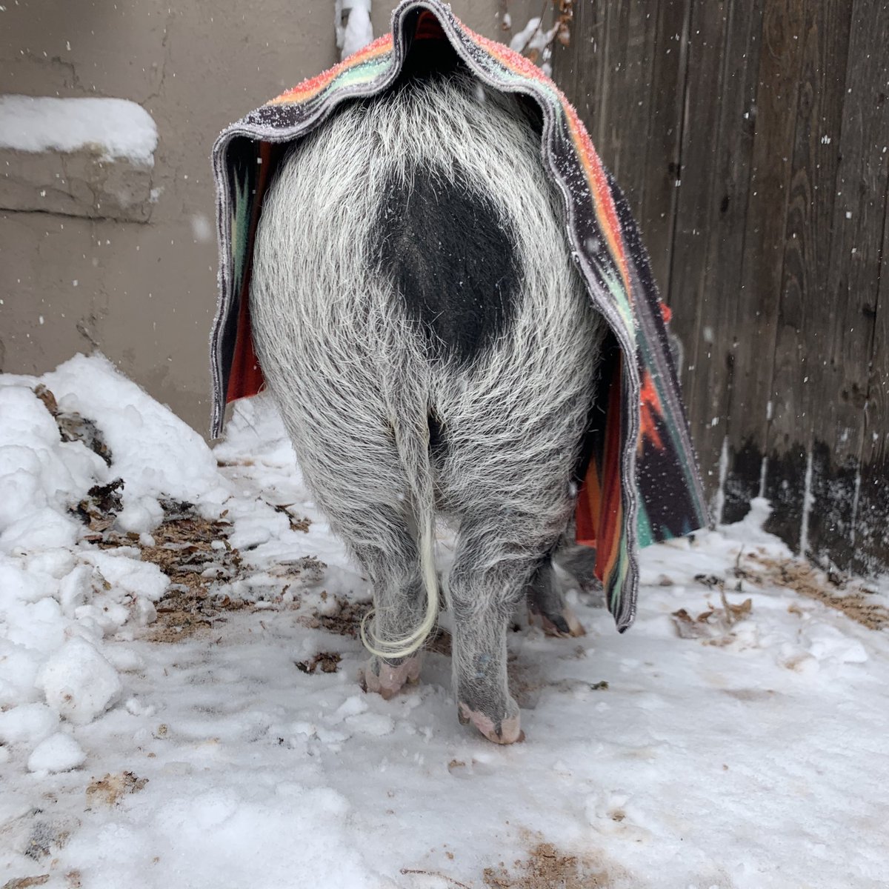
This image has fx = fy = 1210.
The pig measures thirty-four centimetres across.
